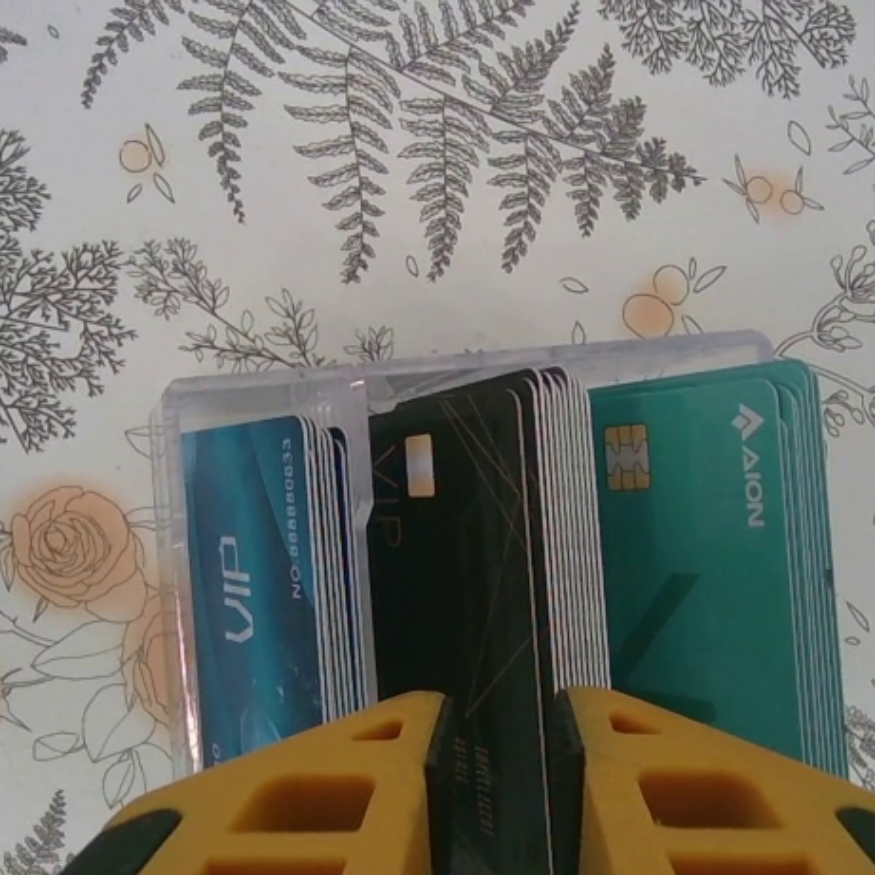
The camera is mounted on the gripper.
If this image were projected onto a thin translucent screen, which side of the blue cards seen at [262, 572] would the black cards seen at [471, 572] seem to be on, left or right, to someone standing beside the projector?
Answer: Right
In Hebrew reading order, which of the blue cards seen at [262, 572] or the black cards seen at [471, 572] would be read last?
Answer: The blue cards
